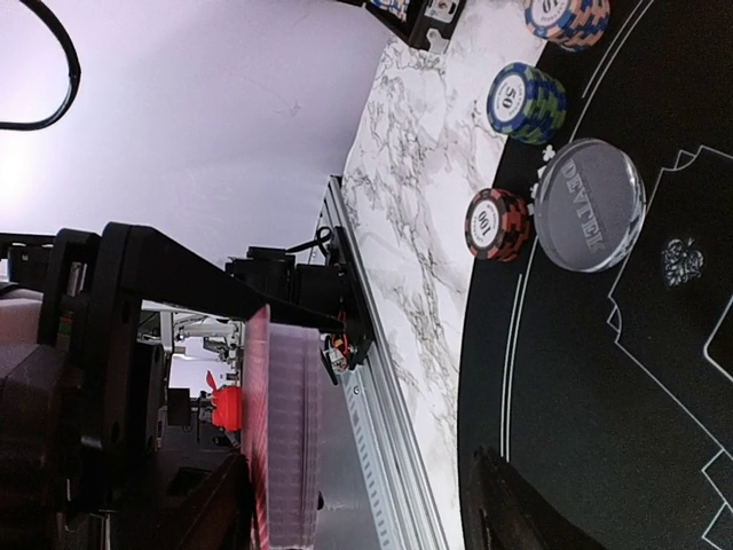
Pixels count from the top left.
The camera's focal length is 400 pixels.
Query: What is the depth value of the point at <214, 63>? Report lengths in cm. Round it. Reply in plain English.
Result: Relative to the camera, the point at <214, 63> sits at a depth of 47 centimeters.
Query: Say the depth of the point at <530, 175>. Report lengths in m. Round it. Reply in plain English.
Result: Along the camera's viewing axis, the point at <530, 175> is 0.20 meters out.
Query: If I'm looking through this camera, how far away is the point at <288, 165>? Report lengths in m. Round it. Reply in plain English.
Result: From the viewpoint of this photo, the point at <288, 165> is 0.61 meters away.
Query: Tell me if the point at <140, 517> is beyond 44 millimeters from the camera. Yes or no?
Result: Yes.
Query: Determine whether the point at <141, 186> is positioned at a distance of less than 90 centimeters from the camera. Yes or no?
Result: Yes.
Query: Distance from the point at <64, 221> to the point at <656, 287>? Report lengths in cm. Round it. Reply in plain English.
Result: The distance separating the point at <656, 287> and the point at <64, 221> is roughly 83 centimeters.
